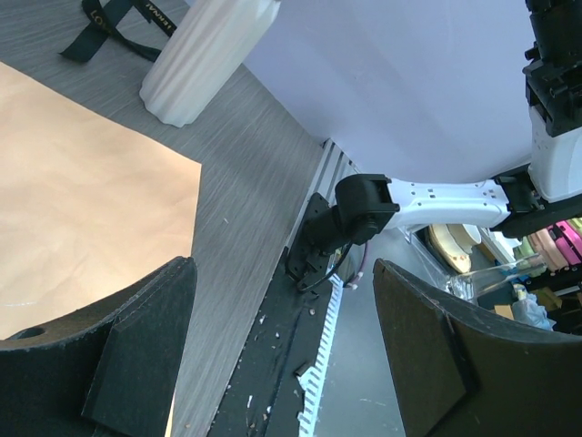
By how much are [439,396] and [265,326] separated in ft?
1.236

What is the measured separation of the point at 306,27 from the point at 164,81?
348 millimetres

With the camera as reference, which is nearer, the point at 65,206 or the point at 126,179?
the point at 65,206

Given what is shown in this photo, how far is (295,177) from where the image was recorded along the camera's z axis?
645 millimetres

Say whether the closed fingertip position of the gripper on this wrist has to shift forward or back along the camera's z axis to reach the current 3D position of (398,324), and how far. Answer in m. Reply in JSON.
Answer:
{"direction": "back", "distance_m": 0.036}

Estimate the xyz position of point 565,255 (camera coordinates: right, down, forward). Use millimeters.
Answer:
(2931, 375, 3784)

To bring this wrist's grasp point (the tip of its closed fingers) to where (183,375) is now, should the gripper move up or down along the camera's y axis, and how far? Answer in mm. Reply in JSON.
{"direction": "down", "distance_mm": 133}

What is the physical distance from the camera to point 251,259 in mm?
478

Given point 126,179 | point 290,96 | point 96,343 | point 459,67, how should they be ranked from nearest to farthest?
point 96,343
point 126,179
point 459,67
point 290,96

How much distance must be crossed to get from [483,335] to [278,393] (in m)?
0.388

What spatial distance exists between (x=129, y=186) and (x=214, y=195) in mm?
116

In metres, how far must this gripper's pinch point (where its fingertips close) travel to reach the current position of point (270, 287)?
0.338

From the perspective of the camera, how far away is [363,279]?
25.43 inches

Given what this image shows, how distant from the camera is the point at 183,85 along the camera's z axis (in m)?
0.433

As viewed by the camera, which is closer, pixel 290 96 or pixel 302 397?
pixel 302 397

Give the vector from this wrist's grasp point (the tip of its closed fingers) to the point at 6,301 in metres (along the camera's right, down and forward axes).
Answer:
(-0.219, 0.045, 0.126)

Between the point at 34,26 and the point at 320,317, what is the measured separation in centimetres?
50.7

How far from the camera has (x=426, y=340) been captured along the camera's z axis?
0.300 ft

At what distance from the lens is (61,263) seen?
12.37 inches

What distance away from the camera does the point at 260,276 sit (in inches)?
18.77

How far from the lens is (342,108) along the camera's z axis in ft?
2.490

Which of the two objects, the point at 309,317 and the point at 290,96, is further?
the point at 290,96

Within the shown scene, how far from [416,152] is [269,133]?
1.152ft

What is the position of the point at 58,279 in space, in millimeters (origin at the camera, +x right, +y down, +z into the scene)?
(-203, 51, 308)

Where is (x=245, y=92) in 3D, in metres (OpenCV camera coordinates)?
(-0.086, -0.238, 0.663)

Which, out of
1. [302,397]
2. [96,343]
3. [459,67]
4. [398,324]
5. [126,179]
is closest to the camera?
[96,343]

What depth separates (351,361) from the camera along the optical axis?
523 millimetres
